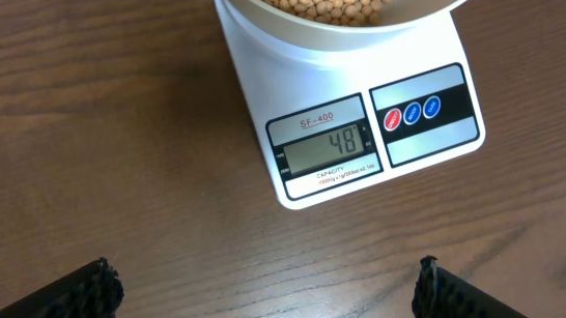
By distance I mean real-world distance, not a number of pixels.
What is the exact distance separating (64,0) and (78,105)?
0.078 meters

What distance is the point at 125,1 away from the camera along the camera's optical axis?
9.51 inches

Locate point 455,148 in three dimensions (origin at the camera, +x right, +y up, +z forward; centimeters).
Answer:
(11.8, 0.7, 23.4)

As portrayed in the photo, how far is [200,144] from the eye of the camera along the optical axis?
0.774 feet

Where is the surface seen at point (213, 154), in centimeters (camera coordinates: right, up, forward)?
(-5.0, 0.3, 23.6)

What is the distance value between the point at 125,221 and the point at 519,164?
0.942 ft

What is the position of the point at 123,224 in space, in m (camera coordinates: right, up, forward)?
(-0.110, -0.045, 0.226)

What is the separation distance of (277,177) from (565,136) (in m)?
0.221

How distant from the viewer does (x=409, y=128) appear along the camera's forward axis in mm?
230

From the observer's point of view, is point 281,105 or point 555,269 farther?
point 555,269

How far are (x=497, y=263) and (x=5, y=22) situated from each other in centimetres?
39.4

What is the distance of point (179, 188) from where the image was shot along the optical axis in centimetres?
23.2

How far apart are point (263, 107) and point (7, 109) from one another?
0.181 metres

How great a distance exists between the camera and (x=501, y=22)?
0.264m

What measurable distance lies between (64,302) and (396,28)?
150mm

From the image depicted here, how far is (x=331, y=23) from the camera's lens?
20.3 cm

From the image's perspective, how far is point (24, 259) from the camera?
219mm

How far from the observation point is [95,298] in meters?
0.087

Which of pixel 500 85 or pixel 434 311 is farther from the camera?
pixel 500 85

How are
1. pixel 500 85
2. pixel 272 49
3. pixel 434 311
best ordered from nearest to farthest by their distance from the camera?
pixel 434 311, pixel 272 49, pixel 500 85

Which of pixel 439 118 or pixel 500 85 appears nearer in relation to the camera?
pixel 439 118

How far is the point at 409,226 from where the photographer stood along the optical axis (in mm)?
243

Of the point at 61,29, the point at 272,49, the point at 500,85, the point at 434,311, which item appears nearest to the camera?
the point at 434,311
